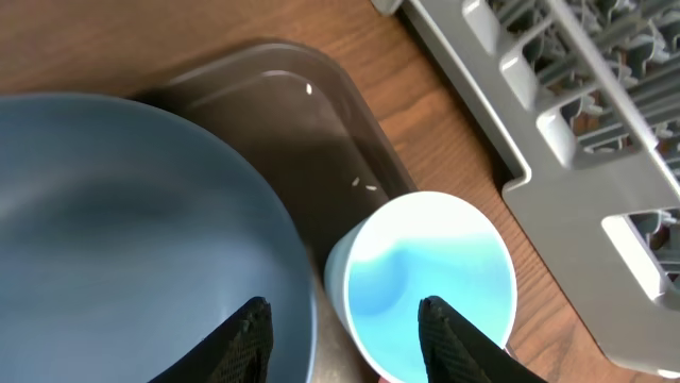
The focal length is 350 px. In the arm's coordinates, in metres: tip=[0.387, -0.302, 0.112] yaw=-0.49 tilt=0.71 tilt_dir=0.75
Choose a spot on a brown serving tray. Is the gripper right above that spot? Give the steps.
Brown serving tray: at (274, 99)
Going straight down, the gripper lands at: (300, 294)
Offset right in the picture ≈ -0.014 m
Offset up in the picture ≈ 0.117 m
Picture right, in the arm's axes = (cos(yaw), sin(yaw)) = (cos(-0.49), sin(-0.49)) = (0.882, -0.471)
Picture up, in the arm's axes = (-sin(yaw), cos(yaw)) = (0.471, 0.882)
Move = offset right * picture right + offset up * picture up = -0.014 * (0.882, -0.471) + 0.117 * (0.471, 0.882) = (0.043, 0.110) m
Target = tip + move = (0.387, -0.302) + (0.043, 0.110) = (0.430, -0.192) m
Length of the move = sqrt(0.043^2 + 0.110^2) = 0.118 m
Lined up (within 0.02 m)? 0.118 >= 0.02, so no
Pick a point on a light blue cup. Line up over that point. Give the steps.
Light blue cup: at (423, 250)
Going straight down, the gripper lands at: (300, 294)
Offset right in the picture ≈ 0.059 m
Offset up in the picture ≈ 0.021 m
Picture right, in the arm's axes = (cos(yaw), sin(yaw)) = (cos(-0.49), sin(-0.49)) = (0.882, -0.471)
Picture up, in the arm's axes = (-sin(yaw), cos(yaw)) = (0.471, 0.882)
Move = offset right * picture right + offset up * picture up = 0.059 * (0.882, -0.471) + 0.021 * (0.471, 0.882) = (0.062, -0.009) m
Target = tip + move = (0.387, -0.302) + (0.062, -0.009) = (0.449, -0.311) m
Length of the move = sqrt(0.062^2 + (-0.009)^2) = 0.063 m
Lined up before the move (within 0.02 m)? 0.063 >= 0.02, so no
